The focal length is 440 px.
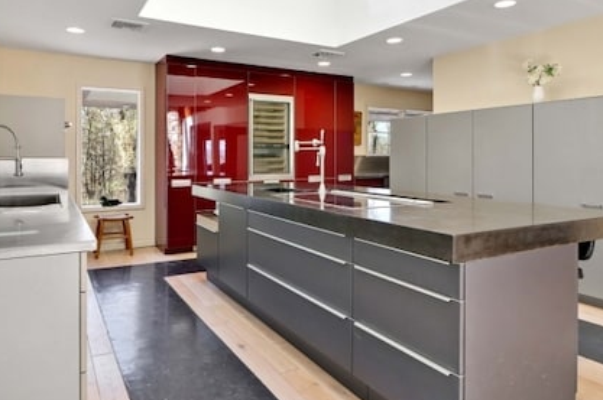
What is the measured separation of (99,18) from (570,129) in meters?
4.26

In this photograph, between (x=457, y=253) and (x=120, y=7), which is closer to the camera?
(x=457, y=253)

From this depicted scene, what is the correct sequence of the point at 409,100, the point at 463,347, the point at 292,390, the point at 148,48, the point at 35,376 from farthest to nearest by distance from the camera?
1. the point at 409,100
2. the point at 148,48
3. the point at 292,390
4. the point at 463,347
5. the point at 35,376

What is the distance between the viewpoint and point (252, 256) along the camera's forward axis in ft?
10.7

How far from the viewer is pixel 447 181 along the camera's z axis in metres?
4.84

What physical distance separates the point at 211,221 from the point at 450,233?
9.68 ft

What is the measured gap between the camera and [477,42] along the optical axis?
482 cm

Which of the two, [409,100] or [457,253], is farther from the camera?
[409,100]

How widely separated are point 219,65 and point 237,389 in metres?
4.29

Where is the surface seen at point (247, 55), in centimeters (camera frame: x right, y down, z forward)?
(-68, -182, 532)

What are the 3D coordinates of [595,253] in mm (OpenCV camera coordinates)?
(2384, 420, 3706)

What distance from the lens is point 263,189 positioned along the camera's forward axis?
139 inches

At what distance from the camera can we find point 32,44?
4.73 metres

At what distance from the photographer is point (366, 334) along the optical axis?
6.92 feet

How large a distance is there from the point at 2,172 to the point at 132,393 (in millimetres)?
2723

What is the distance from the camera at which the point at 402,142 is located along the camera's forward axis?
17.7ft

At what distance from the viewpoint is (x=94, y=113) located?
5.53 m

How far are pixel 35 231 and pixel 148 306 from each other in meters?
2.23

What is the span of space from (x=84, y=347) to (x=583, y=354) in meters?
2.92

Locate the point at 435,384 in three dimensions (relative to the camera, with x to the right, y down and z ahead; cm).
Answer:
(51, 70, 176)

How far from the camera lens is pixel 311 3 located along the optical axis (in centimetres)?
480

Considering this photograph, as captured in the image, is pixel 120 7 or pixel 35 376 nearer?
pixel 35 376

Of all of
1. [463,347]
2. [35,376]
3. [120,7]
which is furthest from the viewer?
[120,7]
